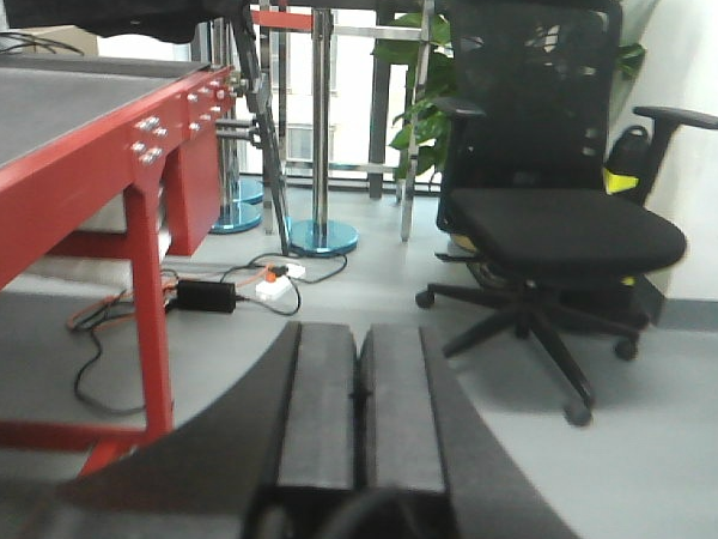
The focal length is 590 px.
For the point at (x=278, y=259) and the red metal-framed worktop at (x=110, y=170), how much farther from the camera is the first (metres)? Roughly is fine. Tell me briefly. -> The gap is 1.8 metres.
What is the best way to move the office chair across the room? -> Roll it gently on its wheels.
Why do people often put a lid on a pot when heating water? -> A lid traps heat, so the water boils faster and uses less energy.
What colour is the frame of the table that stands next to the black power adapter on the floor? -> Red
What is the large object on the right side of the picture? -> It is a black office chair on wheels.
